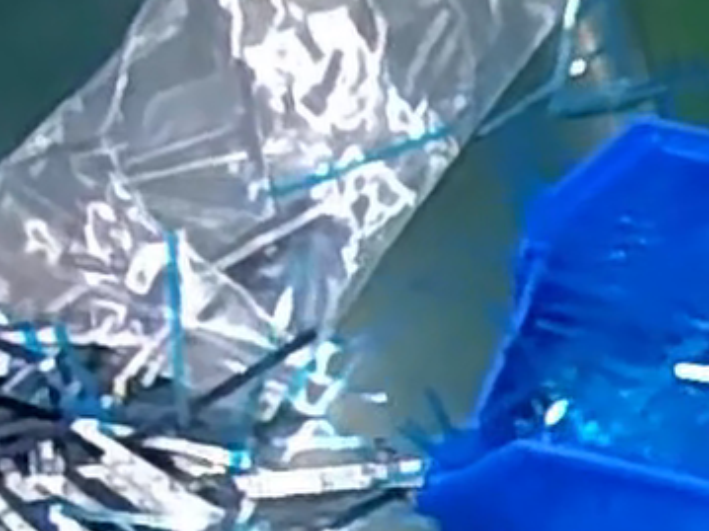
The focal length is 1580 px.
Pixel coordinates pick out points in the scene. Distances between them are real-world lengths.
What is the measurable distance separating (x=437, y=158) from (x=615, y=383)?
0.099 metres

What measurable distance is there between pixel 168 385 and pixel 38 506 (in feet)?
0.172

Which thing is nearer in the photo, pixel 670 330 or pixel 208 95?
pixel 670 330

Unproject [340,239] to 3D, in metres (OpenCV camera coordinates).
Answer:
(-0.004, -0.007, 0.462)

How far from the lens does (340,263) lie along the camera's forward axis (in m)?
0.456

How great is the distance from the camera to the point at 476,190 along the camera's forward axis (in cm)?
49.1

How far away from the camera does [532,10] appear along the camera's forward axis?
0.518 m

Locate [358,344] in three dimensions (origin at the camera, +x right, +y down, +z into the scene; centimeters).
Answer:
(0.1, 2.3, 45.1)

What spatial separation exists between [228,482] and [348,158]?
0.116m

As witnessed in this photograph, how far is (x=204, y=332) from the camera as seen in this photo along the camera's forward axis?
43.7 centimetres

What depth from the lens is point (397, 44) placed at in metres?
0.515

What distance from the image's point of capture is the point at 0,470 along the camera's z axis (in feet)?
1.340

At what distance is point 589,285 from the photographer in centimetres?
40.7

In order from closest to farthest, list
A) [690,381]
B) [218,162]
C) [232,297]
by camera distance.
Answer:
[690,381] < [232,297] < [218,162]

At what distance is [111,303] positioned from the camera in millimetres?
446

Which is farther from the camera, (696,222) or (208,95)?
(208,95)

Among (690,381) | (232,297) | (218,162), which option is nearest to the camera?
(690,381)

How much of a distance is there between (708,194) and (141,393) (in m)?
0.160

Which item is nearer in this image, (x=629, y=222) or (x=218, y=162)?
(x=629, y=222)

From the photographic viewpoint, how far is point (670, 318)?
16.01 inches

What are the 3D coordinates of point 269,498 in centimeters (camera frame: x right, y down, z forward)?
(-2.2, 6.0, 40.6)

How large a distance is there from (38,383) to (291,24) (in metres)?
0.145
